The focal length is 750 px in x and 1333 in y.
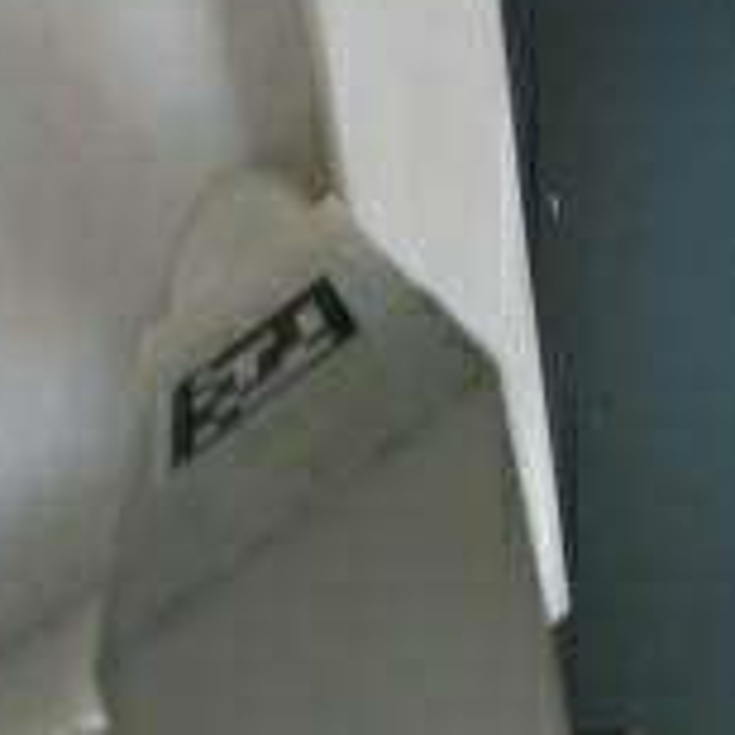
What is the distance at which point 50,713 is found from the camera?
131mm

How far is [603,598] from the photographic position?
0.185 metres

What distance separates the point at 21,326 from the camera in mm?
135

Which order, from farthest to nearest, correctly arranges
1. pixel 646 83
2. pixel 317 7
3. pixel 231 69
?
1. pixel 646 83
2. pixel 231 69
3. pixel 317 7

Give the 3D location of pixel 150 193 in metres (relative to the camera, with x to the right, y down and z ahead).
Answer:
(-0.039, -0.018, 0.135)

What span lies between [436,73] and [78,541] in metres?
0.086

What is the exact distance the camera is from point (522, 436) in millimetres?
135

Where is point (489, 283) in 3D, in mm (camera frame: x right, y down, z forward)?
(20, -8, 127)

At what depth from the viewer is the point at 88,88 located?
0.129 metres

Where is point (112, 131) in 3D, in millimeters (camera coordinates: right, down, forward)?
(-45, -24, 131)

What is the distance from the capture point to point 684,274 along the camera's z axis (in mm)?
171

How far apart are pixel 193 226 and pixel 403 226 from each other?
40 mm

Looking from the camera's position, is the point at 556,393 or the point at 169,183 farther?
the point at 556,393

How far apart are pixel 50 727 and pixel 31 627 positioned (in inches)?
0.89

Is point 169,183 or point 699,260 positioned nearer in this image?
point 169,183

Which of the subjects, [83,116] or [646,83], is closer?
[83,116]

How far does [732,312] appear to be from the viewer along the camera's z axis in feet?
0.577

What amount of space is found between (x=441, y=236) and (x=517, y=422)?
0.98 inches

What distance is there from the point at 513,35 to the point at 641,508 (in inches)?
2.88

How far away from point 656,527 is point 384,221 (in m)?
0.098

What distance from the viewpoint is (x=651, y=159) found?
6.40 inches

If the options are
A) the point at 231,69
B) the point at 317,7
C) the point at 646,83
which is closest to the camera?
the point at 317,7

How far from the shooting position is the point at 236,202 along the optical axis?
13.2cm
